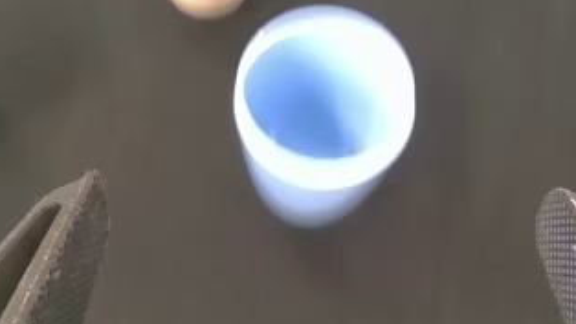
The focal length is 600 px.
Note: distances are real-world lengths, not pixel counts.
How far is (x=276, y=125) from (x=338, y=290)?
3.94 inches

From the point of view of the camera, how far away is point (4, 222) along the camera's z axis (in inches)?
13.46

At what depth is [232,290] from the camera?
33.1 cm

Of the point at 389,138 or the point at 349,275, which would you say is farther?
the point at 349,275

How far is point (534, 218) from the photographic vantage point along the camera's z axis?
1.159ft

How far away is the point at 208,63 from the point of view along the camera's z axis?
386 millimetres

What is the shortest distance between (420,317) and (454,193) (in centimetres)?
7.8

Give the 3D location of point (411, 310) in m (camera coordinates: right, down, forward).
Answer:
(0.070, 0.084, 0.331)

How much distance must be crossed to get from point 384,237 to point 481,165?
0.076 meters

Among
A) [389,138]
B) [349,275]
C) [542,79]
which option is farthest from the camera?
[542,79]

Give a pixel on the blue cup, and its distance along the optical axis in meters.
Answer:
(323,110), 0.334 meters

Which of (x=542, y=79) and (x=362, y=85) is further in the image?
(x=542, y=79)

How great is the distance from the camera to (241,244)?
1.121 ft

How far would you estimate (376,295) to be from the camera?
13.11 inches

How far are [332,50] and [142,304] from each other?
172 millimetres

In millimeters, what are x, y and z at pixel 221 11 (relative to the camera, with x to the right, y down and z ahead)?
(-43, -95, 395)

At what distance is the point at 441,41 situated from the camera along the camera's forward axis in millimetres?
397

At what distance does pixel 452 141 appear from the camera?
1.216ft
